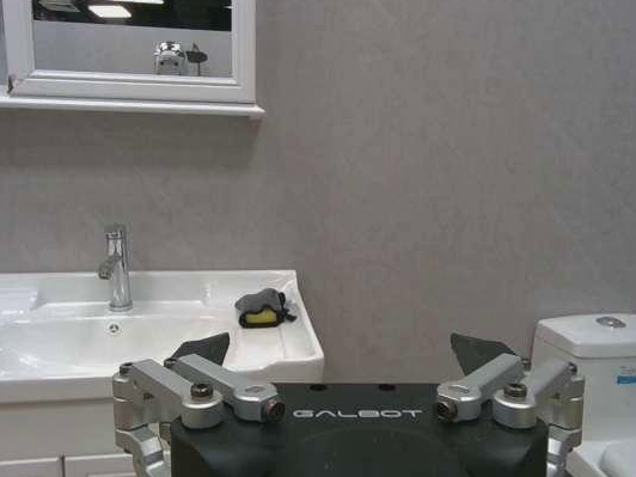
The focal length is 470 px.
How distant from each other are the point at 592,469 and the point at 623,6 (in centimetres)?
115.1

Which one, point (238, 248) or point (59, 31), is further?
point (238, 248)

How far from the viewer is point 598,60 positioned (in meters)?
1.19

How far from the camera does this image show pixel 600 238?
1278mm

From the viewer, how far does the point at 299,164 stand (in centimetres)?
112.7

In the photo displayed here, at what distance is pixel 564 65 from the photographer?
118.1 centimetres

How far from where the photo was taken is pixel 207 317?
3.375 ft

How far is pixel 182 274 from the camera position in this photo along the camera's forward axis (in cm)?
110.7

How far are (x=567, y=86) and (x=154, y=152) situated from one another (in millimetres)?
1044

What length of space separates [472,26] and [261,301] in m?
0.83

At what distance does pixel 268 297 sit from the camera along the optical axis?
99.4 centimetres

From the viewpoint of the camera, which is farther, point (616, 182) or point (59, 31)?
point (616, 182)

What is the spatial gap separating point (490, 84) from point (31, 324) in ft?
3.92

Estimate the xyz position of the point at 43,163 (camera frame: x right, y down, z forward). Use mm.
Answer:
(-616, -169, 1037)

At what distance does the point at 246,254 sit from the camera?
114.5 cm

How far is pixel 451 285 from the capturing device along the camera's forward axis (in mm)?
1240

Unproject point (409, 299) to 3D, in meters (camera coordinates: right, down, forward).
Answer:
(0.240, 0.161, 1.233)

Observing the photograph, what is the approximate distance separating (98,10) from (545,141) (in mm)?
1095

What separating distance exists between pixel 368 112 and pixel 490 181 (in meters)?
0.37

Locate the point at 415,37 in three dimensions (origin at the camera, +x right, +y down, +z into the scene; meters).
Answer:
(0.233, -0.483, 1.114)
